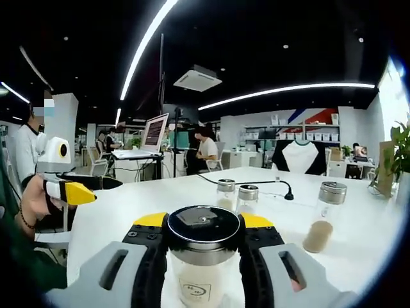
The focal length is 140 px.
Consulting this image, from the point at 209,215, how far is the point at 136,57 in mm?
2616

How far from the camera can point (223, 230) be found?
7.8 cm

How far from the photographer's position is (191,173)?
2.533m

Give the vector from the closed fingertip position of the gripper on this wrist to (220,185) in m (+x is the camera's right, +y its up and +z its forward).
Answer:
(0.029, -0.021, 0.196)

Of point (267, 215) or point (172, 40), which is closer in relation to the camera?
point (267, 215)

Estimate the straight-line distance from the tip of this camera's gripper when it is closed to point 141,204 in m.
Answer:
0.308

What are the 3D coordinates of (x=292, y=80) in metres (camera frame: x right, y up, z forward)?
(2.283, 1.899, 2.544)

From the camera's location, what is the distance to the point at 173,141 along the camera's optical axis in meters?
2.079

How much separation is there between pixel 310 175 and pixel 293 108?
15.431 ft

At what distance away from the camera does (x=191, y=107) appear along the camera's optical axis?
2.192m

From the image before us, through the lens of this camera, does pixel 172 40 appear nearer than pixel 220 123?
Yes

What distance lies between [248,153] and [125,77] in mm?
3952

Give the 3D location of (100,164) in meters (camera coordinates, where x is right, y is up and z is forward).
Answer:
(-1.900, -0.198, 1.958)

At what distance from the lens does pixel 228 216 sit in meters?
0.097

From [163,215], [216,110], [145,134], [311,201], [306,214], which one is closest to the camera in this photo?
[163,215]

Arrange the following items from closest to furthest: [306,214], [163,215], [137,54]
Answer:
[163,215] < [306,214] < [137,54]

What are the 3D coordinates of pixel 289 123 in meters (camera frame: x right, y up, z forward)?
(3.202, 1.108, 4.259)

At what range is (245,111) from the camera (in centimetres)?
528.7

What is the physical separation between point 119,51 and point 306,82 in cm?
446.2

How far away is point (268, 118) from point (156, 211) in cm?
551.0

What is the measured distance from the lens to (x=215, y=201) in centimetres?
41.6

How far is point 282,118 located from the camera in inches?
177.94

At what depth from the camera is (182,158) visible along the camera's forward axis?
2.459m

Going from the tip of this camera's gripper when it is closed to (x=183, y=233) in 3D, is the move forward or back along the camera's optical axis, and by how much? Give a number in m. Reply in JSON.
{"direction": "back", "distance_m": 0.052}

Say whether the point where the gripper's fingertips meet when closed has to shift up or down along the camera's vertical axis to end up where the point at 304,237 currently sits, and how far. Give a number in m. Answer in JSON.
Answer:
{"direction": "down", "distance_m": 0.115}

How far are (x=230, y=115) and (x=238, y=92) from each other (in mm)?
1821

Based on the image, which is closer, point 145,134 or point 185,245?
point 185,245
